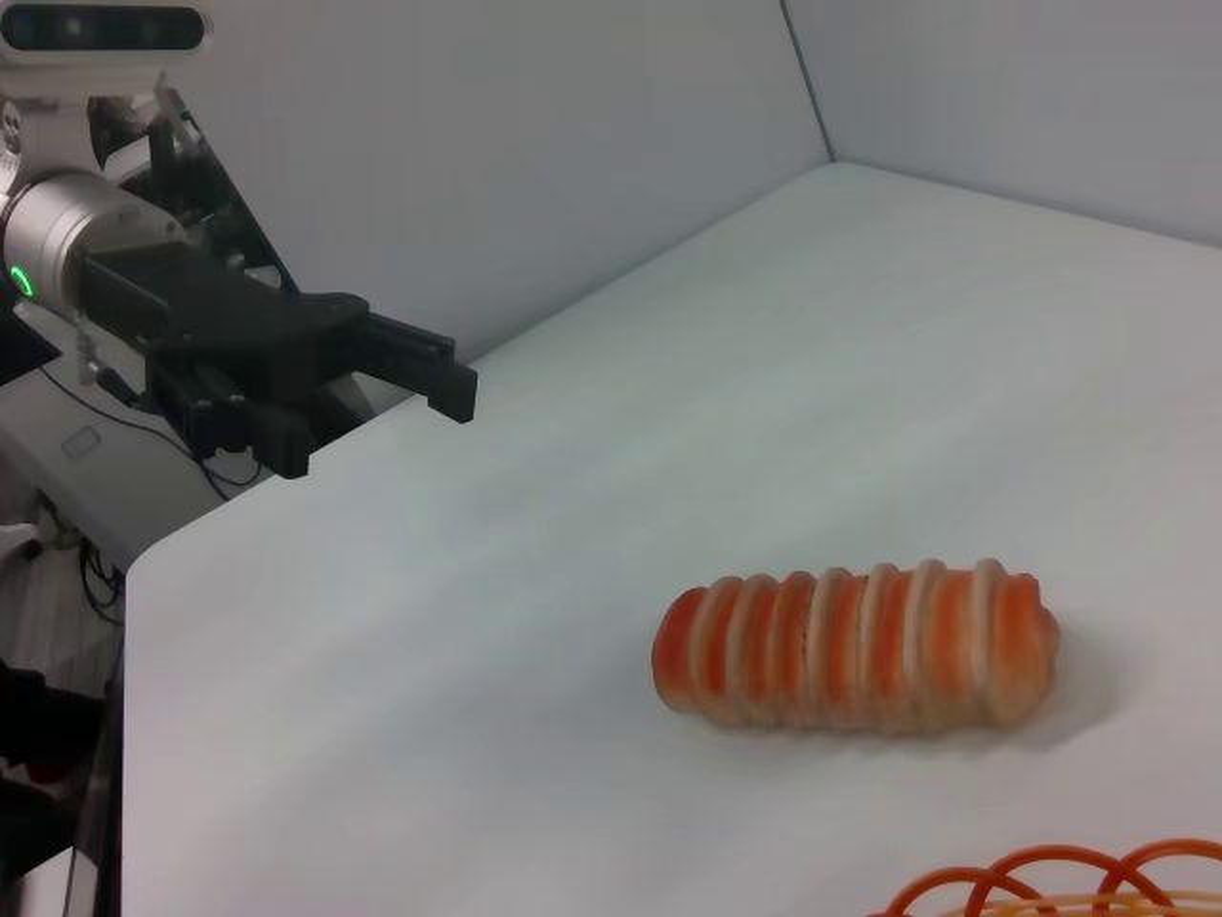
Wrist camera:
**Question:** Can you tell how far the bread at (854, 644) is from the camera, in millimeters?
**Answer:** 394 millimeters

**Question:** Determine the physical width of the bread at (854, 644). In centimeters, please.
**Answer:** 5.6 centimeters

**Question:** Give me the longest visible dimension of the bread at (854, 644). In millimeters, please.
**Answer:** 145 millimeters

